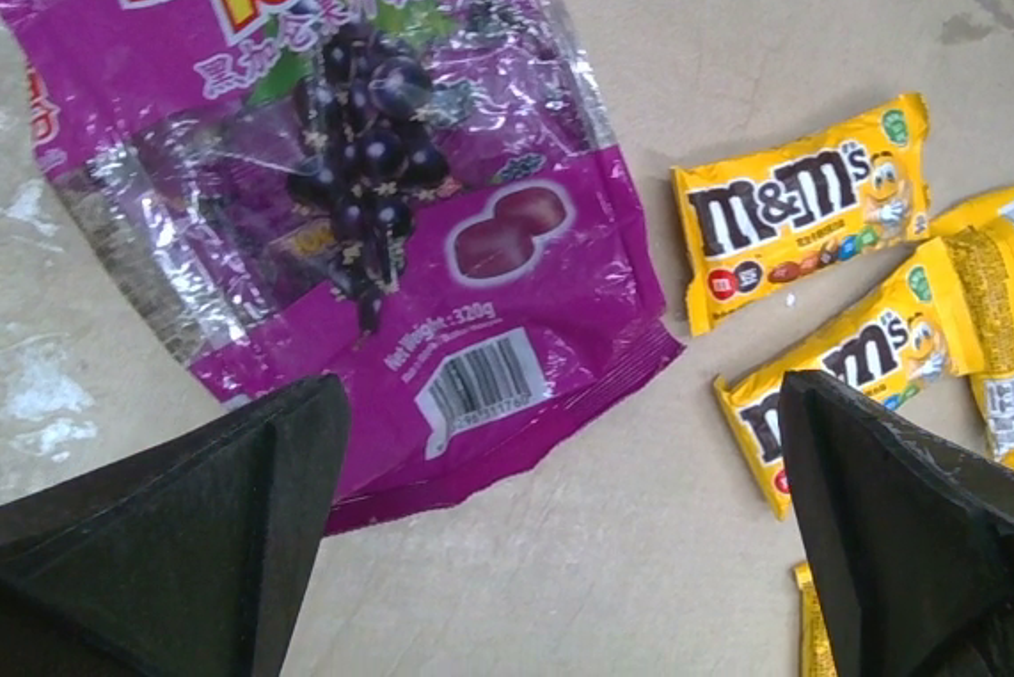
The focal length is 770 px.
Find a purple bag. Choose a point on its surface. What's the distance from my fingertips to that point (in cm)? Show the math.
Where the fingertips would meet: at (564, 387), depth ≈ 14.8 cm
Purple bag: at (334, 162), depth ≈ 18.3 cm
Ahead = object depth - fingertip depth = 18.3 - 14.8 = 3.5 cm
Right of the fingertips ≈ -5.7 cm
Down from the fingertips ≈ -4.8 cm
Distance = √(ahead² + right² + down²) = √(3.5² + (-5.7)² + (-4.8)²) = 8.2 cm
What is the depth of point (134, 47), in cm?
16.9
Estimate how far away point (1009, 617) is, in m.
0.068
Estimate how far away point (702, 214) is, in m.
0.282
